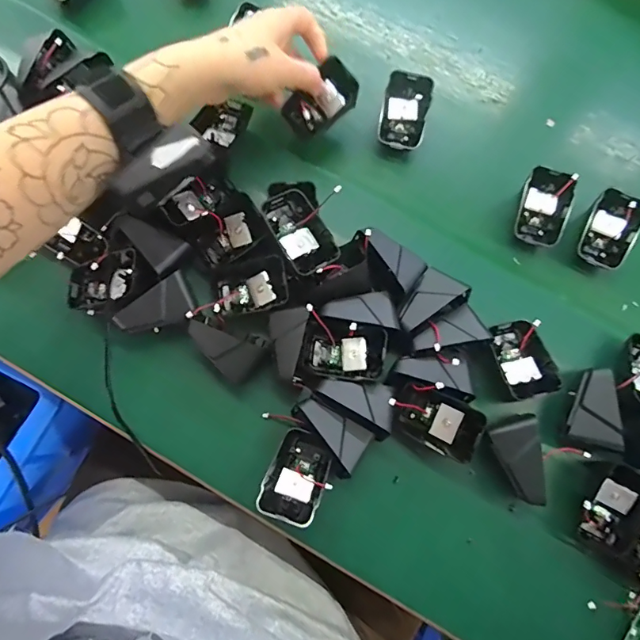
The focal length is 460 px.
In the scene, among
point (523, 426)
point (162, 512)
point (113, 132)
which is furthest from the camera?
point (162, 512)

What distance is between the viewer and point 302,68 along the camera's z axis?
38.2 cm

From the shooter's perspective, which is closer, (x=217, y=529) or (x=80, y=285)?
(x=80, y=285)

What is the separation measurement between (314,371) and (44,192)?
0.234m

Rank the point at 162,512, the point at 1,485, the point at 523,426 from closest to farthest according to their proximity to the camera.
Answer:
the point at 523,426 < the point at 1,485 < the point at 162,512

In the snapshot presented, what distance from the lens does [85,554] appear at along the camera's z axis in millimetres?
408

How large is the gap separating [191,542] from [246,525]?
0.054 meters

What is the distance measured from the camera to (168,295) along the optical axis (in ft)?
1.206

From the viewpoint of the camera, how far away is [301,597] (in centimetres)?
42.1

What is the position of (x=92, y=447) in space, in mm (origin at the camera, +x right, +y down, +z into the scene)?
(-264, 148, 528)

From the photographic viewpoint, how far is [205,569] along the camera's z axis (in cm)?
40.0

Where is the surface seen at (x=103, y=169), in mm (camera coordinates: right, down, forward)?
(-148, -102, 311)

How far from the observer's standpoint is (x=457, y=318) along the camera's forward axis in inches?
15.06

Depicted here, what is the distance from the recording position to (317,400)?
362 millimetres

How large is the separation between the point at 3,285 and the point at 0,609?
0.259m

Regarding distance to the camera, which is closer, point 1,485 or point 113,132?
point 113,132

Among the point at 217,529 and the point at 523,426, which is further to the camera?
the point at 217,529

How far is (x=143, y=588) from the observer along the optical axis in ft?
1.150

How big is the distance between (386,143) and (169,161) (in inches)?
8.88

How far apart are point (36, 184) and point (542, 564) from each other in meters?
0.465

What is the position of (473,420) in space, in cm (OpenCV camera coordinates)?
(12.1, 7.9, 36.0)

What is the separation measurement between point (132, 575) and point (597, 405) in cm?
39.3

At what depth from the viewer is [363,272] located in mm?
375
